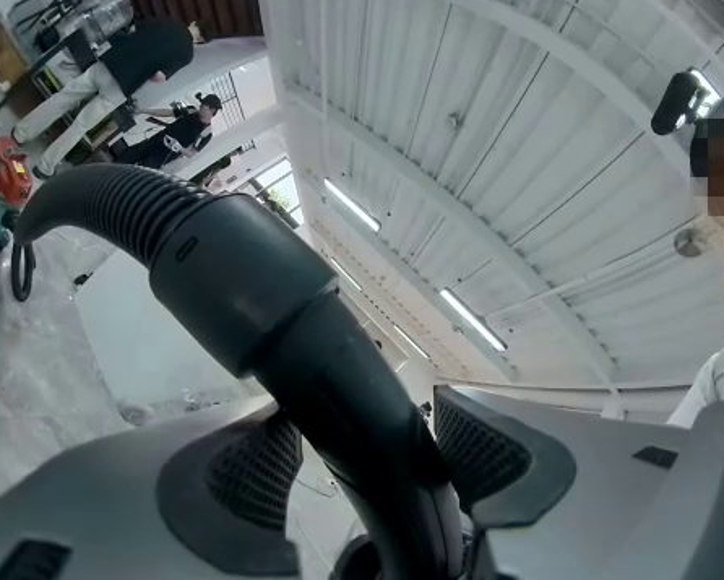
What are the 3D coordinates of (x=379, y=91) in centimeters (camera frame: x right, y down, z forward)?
(16.2, -194.3, 198.2)

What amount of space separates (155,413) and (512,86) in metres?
2.919

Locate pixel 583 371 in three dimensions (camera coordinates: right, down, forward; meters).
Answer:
(2.734, 1.062, 2.375)

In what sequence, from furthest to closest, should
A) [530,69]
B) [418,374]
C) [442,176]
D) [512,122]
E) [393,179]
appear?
[418,374] > [393,179] > [442,176] > [512,122] > [530,69]

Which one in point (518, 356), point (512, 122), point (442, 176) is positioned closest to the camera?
point (512, 122)

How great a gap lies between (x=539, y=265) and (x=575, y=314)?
67.5 centimetres

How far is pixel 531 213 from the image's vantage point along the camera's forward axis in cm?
176.7

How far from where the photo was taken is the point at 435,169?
2240 millimetres

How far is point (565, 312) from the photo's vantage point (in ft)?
6.756

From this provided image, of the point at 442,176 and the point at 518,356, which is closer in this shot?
the point at 442,176

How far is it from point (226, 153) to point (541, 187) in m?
3.732

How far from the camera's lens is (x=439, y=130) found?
1862mm

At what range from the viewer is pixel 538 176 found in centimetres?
149.6

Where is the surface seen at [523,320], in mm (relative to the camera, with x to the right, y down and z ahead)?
(2026, 415, 2765)

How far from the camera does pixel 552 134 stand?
1.189 metres

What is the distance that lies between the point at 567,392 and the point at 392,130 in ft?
12.971

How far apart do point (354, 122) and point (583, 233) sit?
102.36 inches

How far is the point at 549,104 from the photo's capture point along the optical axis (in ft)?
3.498

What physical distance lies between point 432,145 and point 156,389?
9.046 feet

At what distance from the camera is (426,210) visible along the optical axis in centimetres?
281.7

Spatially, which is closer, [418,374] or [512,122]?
[512,122]

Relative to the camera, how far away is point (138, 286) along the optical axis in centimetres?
99.9

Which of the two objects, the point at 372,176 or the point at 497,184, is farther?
the point at 372,176
